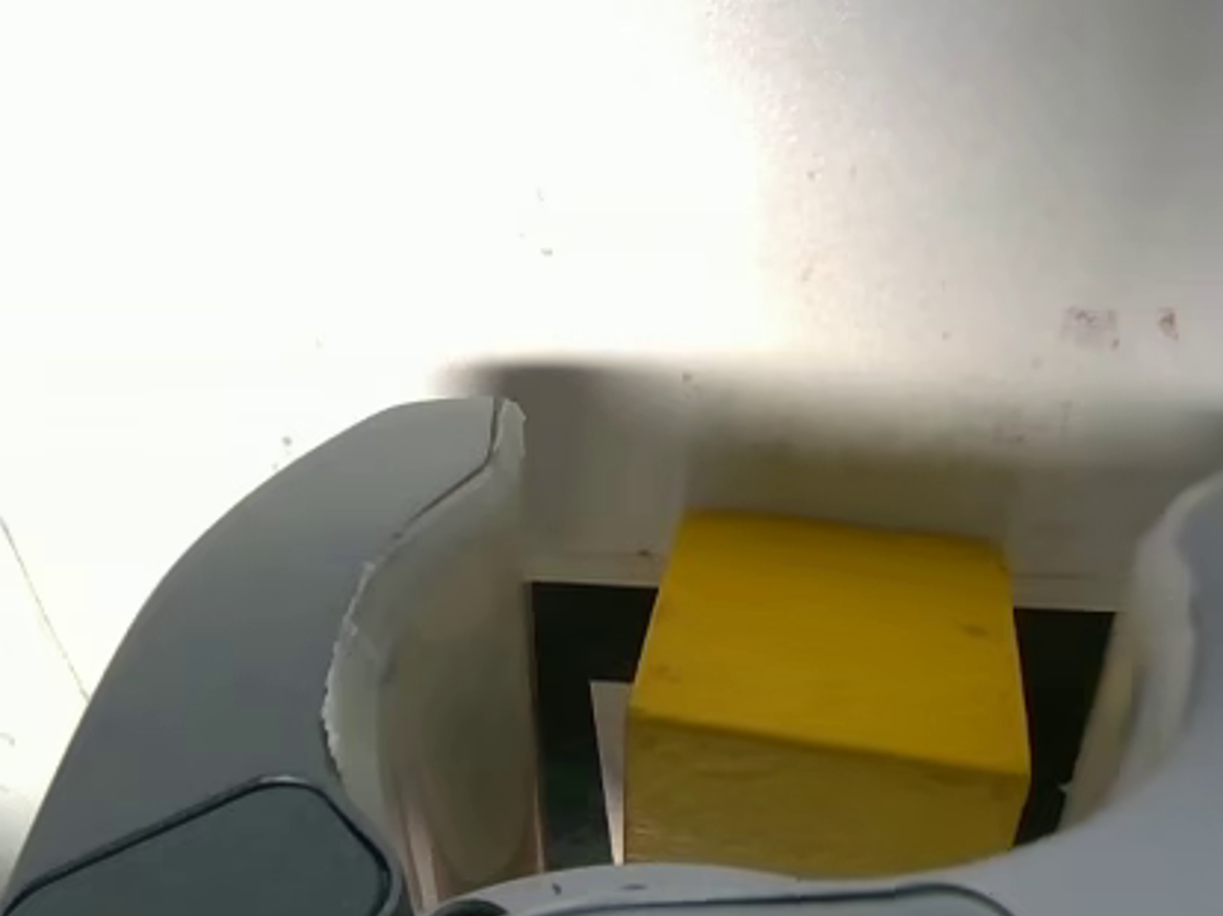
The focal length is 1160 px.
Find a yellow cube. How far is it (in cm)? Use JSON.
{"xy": [828, 687], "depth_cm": 12.2}
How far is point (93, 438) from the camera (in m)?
0.175
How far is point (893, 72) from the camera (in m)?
0.117
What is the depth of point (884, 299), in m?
0.130
